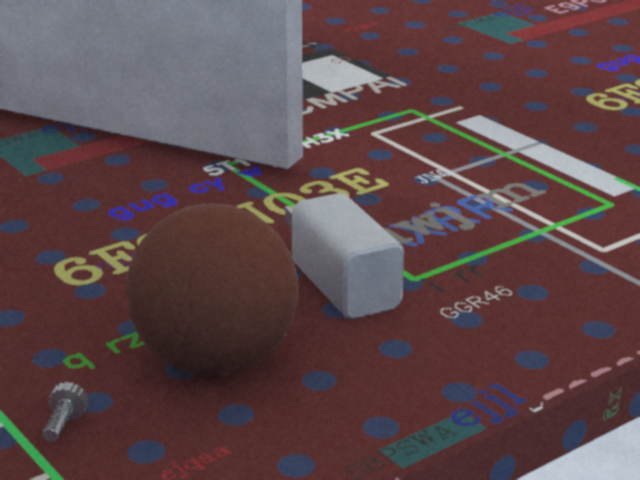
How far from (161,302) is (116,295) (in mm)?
82

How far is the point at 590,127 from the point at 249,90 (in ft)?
0.563

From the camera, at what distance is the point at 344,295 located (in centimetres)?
47.2

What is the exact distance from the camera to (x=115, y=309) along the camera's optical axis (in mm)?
485

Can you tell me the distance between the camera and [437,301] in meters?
0.490

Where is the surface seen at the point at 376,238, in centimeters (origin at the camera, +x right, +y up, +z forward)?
(2.0, 0.1, 47.4)

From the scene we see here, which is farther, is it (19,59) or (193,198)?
(19,59)

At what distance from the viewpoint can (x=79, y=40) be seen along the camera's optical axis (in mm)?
602

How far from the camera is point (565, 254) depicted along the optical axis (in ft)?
1.713

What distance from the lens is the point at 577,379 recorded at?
44.4cm

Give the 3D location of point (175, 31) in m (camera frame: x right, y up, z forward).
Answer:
(-0.062, 0.090, 0.576)

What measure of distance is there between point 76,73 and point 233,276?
23.1 centimetres

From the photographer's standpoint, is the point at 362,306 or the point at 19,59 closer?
the point at 362,306

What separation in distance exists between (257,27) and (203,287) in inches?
6.99

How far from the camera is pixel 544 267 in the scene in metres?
0.513

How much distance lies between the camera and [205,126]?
1.936 feet

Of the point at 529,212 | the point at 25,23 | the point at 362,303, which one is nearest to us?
the point at 362,303
